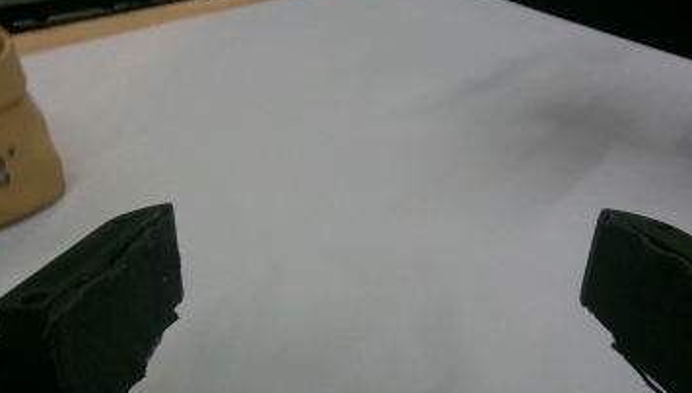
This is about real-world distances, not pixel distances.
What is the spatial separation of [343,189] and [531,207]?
11.4 cm

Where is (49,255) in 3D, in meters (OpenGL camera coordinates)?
(-0.138, -0.028, -0.193)

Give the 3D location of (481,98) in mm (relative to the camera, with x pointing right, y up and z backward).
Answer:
(112, 81, -352)

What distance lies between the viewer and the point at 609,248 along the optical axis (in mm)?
80

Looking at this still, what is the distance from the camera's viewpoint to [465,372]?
0.562ft

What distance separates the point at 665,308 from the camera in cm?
6.9

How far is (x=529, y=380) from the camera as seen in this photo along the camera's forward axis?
0.564ft

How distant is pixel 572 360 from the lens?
180mm

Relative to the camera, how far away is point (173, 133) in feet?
0.906

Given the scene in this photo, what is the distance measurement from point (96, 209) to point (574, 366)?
241 millimetres

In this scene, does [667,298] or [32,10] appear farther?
[32,10]

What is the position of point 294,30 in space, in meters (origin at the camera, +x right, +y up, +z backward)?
(-0.051, 0.164, -0.421)

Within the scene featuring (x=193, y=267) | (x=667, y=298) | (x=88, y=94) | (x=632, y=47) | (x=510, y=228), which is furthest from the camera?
(x=632, y=47)

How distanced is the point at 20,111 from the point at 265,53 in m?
0.219

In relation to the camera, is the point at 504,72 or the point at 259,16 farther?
the point at 259,16

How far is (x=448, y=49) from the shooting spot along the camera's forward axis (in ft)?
1.378

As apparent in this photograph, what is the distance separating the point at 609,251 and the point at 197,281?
0.542 feet

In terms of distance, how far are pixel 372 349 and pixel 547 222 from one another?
137mm

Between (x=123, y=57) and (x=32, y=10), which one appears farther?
(x=32, y=10)

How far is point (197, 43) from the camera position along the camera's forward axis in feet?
1.238

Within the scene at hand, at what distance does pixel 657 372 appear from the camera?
0.230 feet

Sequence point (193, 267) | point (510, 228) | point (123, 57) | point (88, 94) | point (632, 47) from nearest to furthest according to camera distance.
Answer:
point (193, 267), point (510, 228), point (88, 94), point (123, 57), point (632, 47)

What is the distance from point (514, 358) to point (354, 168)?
14.1 cm
